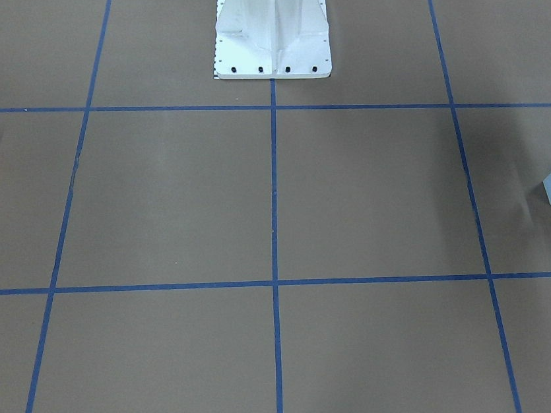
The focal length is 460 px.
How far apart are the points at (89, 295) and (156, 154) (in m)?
0.31
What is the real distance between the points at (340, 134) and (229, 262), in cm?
36.3
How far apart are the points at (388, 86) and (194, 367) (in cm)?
72.5
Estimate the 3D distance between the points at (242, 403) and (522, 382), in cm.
47.7
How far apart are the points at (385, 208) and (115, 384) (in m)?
0.58
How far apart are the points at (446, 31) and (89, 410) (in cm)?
110.8
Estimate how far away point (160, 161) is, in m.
0.93
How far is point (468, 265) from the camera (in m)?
0.87
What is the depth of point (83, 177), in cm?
91.0
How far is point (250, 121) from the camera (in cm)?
97.9
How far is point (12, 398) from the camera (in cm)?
73.3
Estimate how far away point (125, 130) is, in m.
0.96
